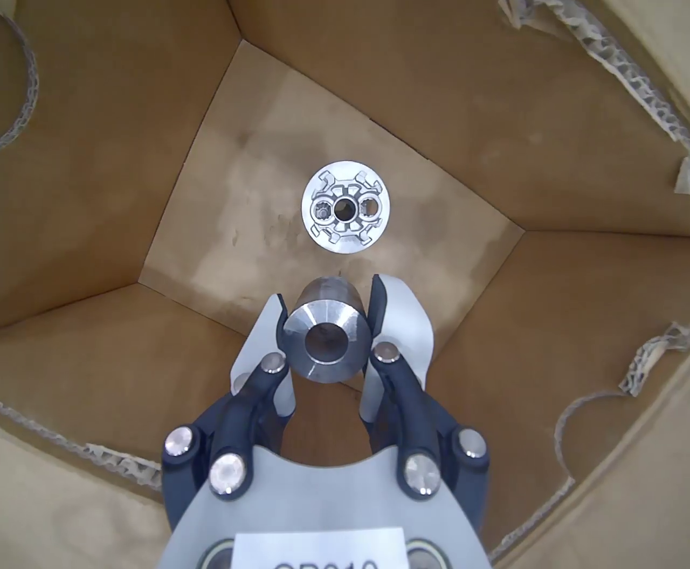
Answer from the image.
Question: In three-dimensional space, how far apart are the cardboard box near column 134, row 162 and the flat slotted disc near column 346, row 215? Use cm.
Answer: About 13.6 cm

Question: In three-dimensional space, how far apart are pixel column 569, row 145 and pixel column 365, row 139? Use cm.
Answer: About 13.8 cm

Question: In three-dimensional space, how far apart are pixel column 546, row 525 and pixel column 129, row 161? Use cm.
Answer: About 32.1 cm

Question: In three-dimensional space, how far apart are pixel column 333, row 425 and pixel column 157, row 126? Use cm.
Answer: About 24.6 cm

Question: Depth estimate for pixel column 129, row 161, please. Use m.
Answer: About 0.150 m

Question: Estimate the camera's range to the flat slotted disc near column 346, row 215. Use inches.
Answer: About 6.8 in

